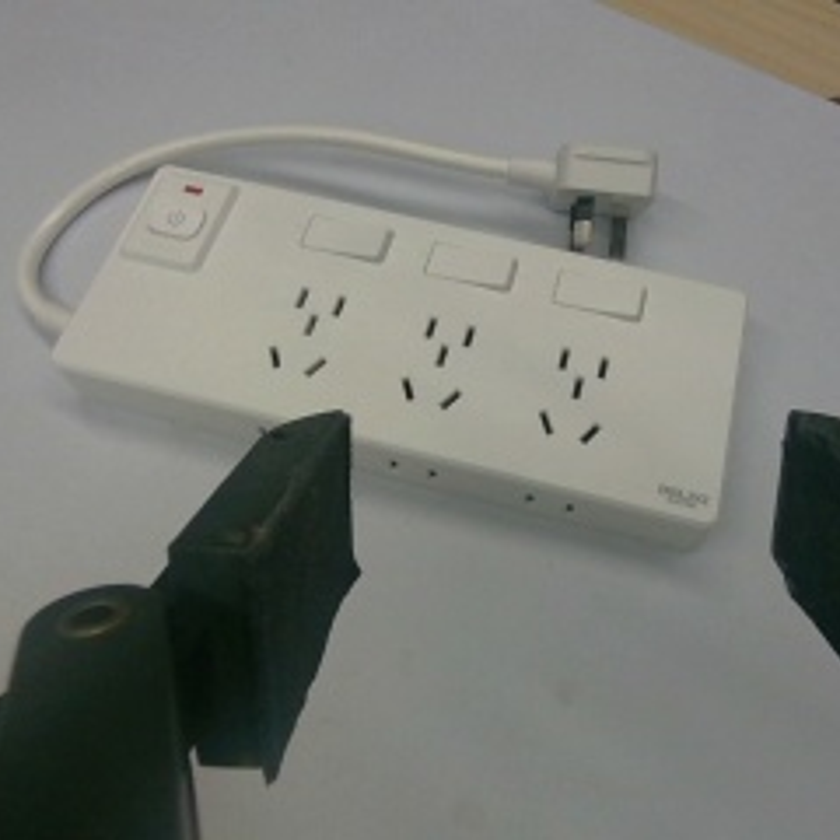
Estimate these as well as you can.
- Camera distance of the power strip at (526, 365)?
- About 24.1 cm.
